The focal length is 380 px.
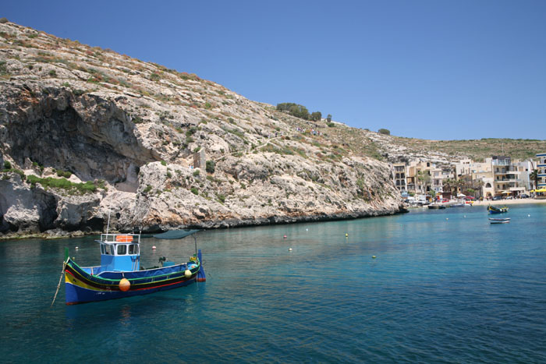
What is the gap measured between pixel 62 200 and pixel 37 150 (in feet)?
33.8

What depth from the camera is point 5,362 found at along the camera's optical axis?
1234 cm

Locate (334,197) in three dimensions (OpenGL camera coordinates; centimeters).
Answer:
(1147, -292, -7119)

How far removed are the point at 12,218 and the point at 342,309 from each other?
5140 centimetres

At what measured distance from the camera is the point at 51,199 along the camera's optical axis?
177ft

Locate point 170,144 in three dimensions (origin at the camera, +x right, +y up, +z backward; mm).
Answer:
(-16511, 6027, -61188)

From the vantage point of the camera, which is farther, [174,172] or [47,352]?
[174,172]

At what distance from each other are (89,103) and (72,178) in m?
11.8

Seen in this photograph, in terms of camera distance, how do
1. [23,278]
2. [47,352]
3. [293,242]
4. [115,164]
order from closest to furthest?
[47,352]
[23,278]
[293,242]
[115,164]

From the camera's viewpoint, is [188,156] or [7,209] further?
[188,156]

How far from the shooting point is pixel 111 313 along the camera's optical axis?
17.6 metres

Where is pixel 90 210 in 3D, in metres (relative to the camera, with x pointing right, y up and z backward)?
(-26.60, -4.08, -55.28)

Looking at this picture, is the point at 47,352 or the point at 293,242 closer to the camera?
the point at 47,352

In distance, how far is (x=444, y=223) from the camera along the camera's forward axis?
190 ft

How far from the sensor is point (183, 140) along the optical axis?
6281cm

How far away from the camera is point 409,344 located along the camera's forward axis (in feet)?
40.8

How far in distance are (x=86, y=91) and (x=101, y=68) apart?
2096cm

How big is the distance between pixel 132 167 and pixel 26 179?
1456 centimetres

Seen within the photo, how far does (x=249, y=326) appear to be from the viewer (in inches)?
587

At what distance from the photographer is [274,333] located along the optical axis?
46.2 feet

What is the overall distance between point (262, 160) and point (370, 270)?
1786 inches

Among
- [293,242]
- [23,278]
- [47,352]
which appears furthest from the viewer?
[293,242]

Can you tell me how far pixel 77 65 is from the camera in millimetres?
69812
